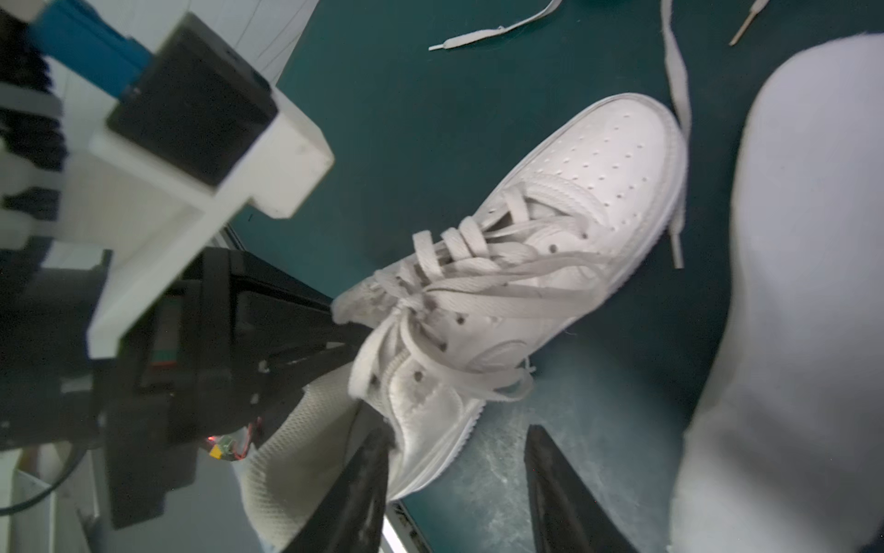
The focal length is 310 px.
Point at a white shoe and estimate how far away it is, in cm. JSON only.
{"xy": [464, 308], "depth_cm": 12.9}
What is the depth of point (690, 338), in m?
0.17
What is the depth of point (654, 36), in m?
0.21
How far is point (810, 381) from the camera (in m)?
0.15
